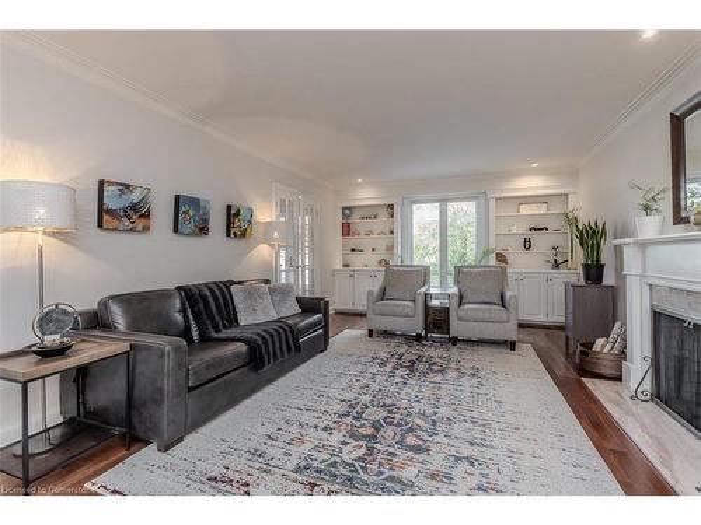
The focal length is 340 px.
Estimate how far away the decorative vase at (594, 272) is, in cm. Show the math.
Edges: (582, 273), (603, 273)
Real span ~ 24.1 cm
Apparent span = 603 - 582 = 21 px
Depth = focal length * real span / apparent span = 340 * 24.1 / 21 = 390.2 cm
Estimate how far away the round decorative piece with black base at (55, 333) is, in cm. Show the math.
Edges: (55, 303), (55, 356)
Real span ~ 28.9 cm
Apparent span = 356 - 303 = 53 px
Depth = focal length * real span / apparent span = 340 * 28.9 / 53 = 185.4 cm
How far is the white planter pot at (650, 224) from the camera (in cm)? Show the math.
Edges: (635, 225), (662, 225)
Real span ~ 21.6 cm
Apparent span = 662 - 635 = 27 px
Depth = focal length * real span / apparent span = 340 * 21.6 / 27 = 272.0 cm
